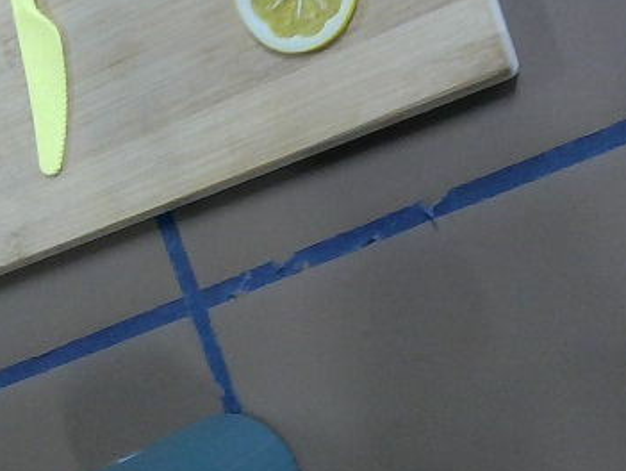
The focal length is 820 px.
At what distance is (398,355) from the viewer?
0.379 meters

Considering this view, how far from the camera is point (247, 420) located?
401 millimetres

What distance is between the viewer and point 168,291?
1.379ft

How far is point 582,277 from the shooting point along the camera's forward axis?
1.137 feet

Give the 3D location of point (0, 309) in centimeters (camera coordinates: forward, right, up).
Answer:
(45.7, -16.7, -4.0)

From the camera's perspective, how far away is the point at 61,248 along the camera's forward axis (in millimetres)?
429

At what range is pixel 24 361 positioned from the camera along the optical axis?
1.493ft

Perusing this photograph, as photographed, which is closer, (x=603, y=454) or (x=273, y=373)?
(x=603, y=454)

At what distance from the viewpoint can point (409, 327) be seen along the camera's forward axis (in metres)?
0.376

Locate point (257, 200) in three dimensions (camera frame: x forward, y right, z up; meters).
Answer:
(0.399, -0.026, 0.017)

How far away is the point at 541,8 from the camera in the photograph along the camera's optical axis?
0.345 metres

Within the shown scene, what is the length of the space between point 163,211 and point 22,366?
4.91 inches

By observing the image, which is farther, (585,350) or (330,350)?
(330,350)

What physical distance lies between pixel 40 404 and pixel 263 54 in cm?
22.4

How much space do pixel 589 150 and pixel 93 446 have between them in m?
0.291

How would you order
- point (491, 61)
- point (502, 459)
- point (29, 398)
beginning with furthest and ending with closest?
1. point (29, 398)
2. point (502, 459)
3. point (491, 61)

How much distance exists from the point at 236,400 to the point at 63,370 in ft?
0.328

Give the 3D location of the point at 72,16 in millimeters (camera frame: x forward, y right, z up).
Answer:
(412, -118, 107)

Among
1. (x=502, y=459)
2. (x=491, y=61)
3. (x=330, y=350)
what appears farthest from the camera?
(x=330, y=350)

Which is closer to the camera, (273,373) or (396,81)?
(396,81)

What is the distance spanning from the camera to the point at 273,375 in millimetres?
402

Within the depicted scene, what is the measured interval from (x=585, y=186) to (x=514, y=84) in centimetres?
5.4

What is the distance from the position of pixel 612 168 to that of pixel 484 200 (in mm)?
56
